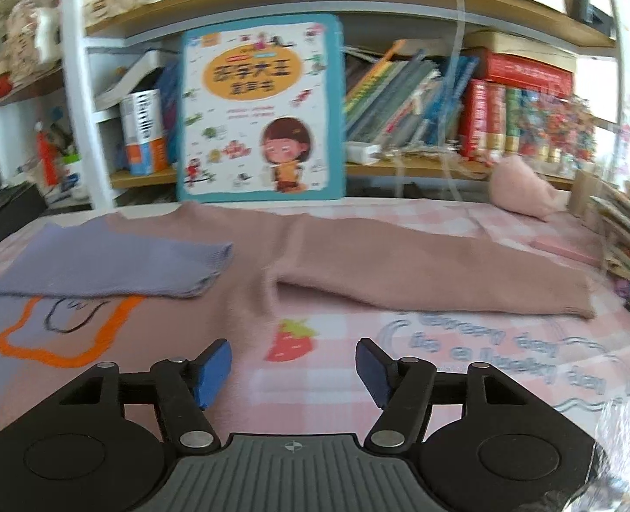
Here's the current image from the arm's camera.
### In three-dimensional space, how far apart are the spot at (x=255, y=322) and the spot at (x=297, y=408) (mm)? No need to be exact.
73 millimetres

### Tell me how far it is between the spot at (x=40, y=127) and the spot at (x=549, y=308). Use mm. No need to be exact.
833 millimetres

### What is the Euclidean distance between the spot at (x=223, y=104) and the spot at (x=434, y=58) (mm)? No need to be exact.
359 millimetres

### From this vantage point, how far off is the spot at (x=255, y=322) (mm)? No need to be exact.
219 millimetres

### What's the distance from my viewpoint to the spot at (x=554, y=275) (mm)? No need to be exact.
253 millimetres

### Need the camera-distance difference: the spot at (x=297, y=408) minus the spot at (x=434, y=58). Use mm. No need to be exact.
-288 millimetres

